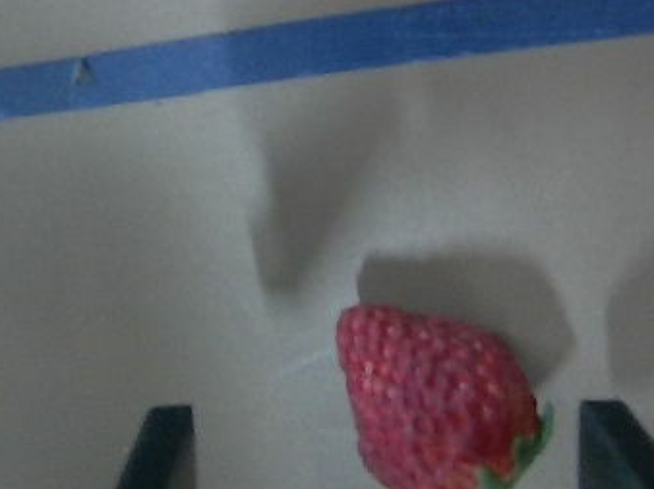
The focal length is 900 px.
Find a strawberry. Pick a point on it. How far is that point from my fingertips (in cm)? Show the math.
Where the fingertips would meet: at (384, 445), depth: about 16.0 cm
Strawberry: at (453, 430), depth: about 14.3 cm
Ahead = object depth - fingertip depth = 14.3 - 16.0 = -1.7 cm
Right of the fingertips: about 1.0 cm
Down from the fingertips: about -0.9 cm
Straight-line distance = sqrt(ahead^2 + right^2 + down^2) = sqrt((-1.7)^2 + 1.0^2 + (-0.9)^2) = 2.2 cm
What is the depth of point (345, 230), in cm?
16.2
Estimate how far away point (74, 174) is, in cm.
17.0
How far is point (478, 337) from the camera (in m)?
0.15
